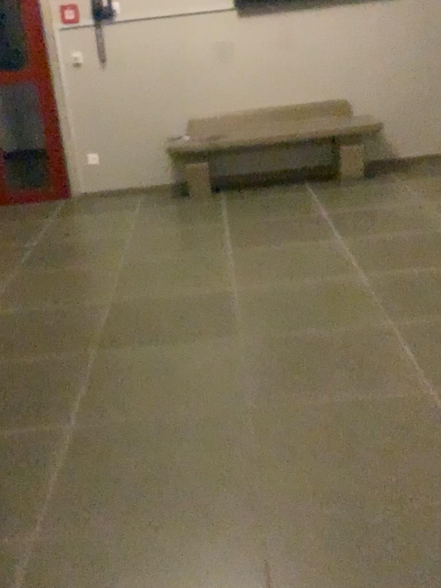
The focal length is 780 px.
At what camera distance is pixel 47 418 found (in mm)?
3019

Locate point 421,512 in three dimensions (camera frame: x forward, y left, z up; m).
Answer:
(2.27, -0.58, -0.63)

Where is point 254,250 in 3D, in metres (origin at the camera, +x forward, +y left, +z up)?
(4.78, -0.21, 0.26)

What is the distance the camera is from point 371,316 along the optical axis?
3670mm

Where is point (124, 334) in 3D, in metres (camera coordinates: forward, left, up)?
(3.75, 0.46, -0.20)

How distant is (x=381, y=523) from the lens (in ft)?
7.33

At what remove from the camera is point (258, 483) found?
248cm

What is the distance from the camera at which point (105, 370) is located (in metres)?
3.38

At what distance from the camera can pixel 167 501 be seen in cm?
243

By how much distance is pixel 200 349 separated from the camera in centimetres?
351

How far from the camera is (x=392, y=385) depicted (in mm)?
3017

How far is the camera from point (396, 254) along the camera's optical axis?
4.47 meters

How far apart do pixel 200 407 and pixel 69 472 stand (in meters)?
0.59
